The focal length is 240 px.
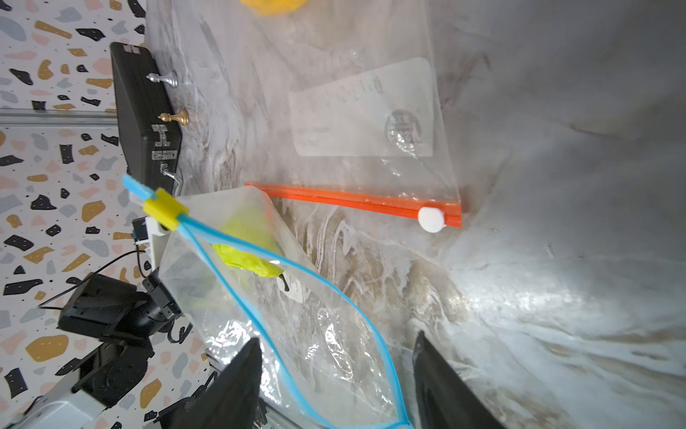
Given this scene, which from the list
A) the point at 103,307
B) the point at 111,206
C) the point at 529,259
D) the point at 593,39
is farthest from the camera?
the point at 111,206

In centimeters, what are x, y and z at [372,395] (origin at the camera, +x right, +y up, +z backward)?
(3.2, -16.1, -22.7)

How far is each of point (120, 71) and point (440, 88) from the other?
0.579m

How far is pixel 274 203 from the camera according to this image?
0.281 metres

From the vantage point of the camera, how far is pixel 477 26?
0.116 m

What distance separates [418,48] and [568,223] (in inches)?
4.44

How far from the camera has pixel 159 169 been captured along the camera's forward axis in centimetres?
51.0

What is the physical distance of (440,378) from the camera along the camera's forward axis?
0.072 meters

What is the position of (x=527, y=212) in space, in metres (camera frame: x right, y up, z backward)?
(0.093, 0.000, -0.118)

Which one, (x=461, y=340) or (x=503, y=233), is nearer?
(x=503, y=233)

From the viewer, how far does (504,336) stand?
13.6cm

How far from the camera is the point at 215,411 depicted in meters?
0.062

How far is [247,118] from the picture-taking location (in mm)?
285

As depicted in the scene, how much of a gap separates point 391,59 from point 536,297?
14.8 cm

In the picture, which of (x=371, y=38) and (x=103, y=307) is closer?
(x=371, y=38)

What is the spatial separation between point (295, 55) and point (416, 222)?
0.542ft

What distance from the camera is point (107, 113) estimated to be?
72.1 centimetres
